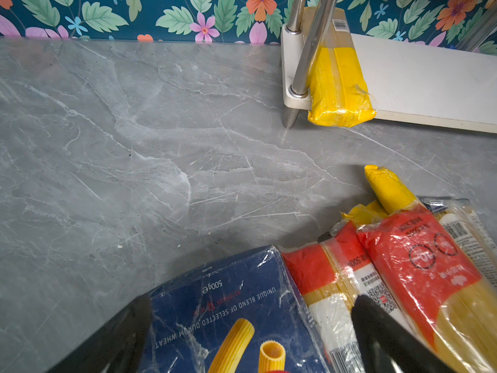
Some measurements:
[INFO] the yellow spaghetti bag at pixel (469, 327) side relative to gripper (left/right): Right
[INFO] the yellow spaghetti bag at pixel (469, 327) forward offset from the fingertips along the gripper's axis: 5 cm
[INFO] EE-frame vertical error the yellow spaghetti bag at pixel (469, 327): Down 9 cm
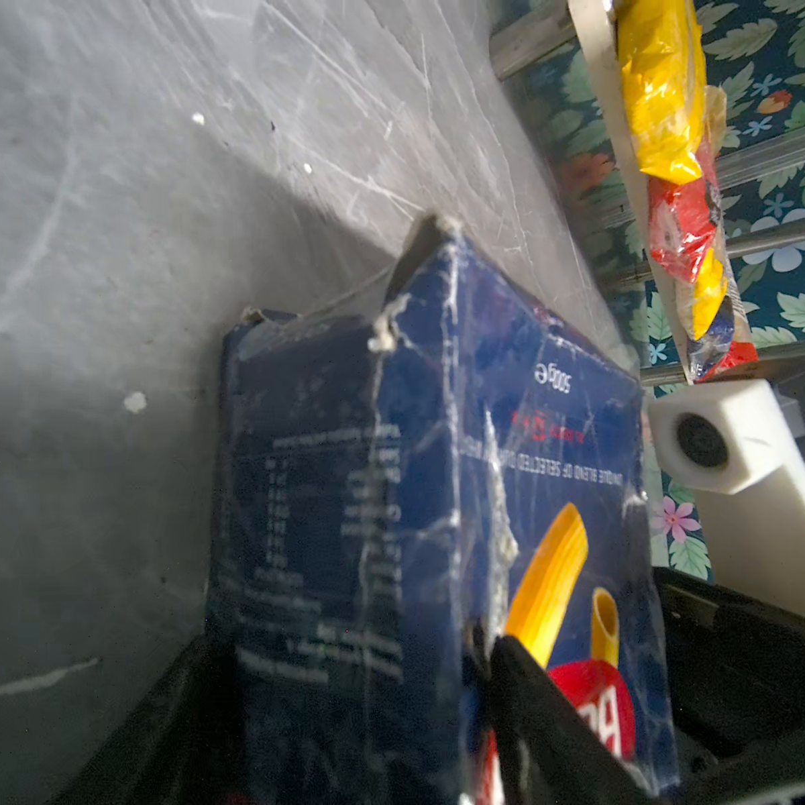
[INFO] the Barilla pack side relative to gripper (left/right): Right
[INFO] the yellow spaghetti bag at pixel (658, 29) forward offset from the fingertips along the gripper's axis: 24 cm
[INFO] EE-frame vertical error the yellow spaghetti bag at pixel (658, 29): Up 15 cm
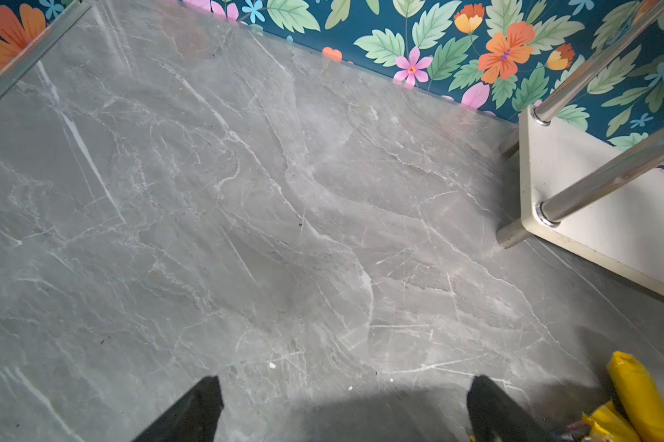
[INFO] the yellow spaghetti bag at pixel (649, 414) side relative to gripper (left/right): Right
[INFO] the yellow spaghetti bag at pixel (649, 414) forward offset from the fingertips along the gripper's axis: 9 cm
[INFO] EE-frame vertical error the yellow spaghetti bag at pixel (649, 414): Down 17 cm
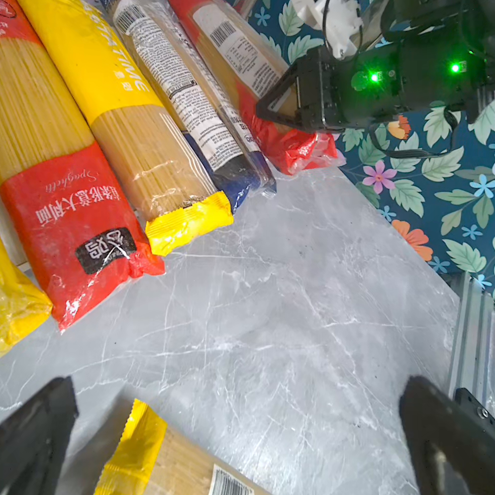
[INFO] the yellow spaghetti bag at pixel (175, 197) side relative to gripper (left/right): Left
[INFO] the yellow spaghetti bag at pixel (175, 197) forward offset from the fingertips along the gripper's axis: 19 cm
